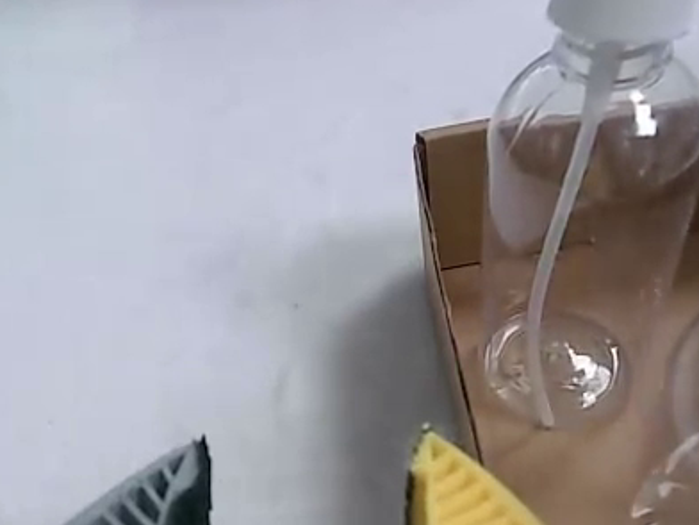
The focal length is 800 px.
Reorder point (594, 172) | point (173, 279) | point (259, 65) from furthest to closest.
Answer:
point (259, 65) → point (173, 279) → point (594, 172)

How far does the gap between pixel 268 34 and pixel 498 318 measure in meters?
0.272

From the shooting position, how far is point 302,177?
0.380 metres

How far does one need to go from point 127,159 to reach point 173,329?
0.121 meters

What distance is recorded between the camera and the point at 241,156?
0.396 m

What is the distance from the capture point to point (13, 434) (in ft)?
0.981

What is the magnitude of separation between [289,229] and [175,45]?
0.584 ft

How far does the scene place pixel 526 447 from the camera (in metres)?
0.276

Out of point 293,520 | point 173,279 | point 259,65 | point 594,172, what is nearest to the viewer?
point 594,172

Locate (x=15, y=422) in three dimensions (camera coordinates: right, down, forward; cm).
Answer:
(-13.1, 6.2, 30.3)

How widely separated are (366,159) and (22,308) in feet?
0.560

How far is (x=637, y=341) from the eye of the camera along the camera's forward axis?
0.823ft

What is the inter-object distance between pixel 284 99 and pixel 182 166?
0.066 m

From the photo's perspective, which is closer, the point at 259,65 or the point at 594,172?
the point at 594,172

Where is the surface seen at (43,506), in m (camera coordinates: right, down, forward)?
(-0.109, 0.087, 0.276)

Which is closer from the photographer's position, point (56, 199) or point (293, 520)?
point (293, 520)

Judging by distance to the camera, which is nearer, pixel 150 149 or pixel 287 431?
pixel 287 431

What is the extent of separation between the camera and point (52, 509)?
0.902 ft

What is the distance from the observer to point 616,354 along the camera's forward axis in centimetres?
25.1

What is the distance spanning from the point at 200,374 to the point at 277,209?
93 mm

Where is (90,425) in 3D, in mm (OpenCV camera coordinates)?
(-99, 62, 298)

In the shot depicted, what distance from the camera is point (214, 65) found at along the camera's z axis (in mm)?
453

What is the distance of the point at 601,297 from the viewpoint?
0.228 m
